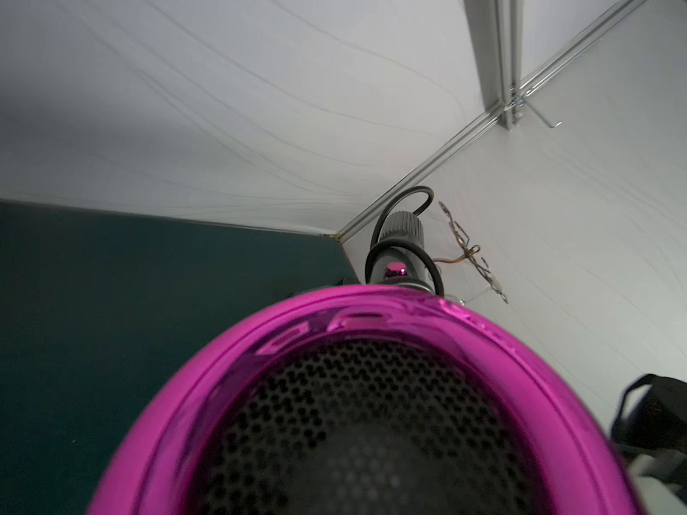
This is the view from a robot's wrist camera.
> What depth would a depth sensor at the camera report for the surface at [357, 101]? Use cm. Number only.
47.4
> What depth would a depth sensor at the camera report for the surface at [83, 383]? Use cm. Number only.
31.8
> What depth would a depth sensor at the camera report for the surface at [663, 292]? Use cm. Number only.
55.7
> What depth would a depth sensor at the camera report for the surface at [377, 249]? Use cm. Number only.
14.2
